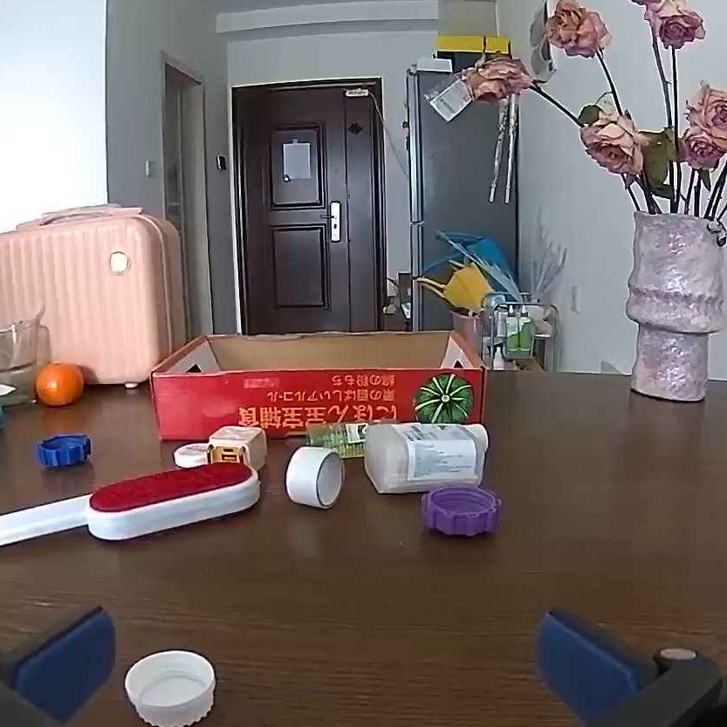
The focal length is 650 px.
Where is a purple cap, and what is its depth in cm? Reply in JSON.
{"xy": [464, 512], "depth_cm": 42.9}
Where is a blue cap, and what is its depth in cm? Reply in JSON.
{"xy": [62, 449], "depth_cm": 61.1}
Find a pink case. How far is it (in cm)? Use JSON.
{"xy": [100, 271], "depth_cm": 80.6}
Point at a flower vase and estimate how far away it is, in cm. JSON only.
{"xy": [677, 256], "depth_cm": 69.2}
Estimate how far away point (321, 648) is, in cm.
33.0
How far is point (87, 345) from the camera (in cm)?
84.5
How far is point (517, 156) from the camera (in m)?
2.973
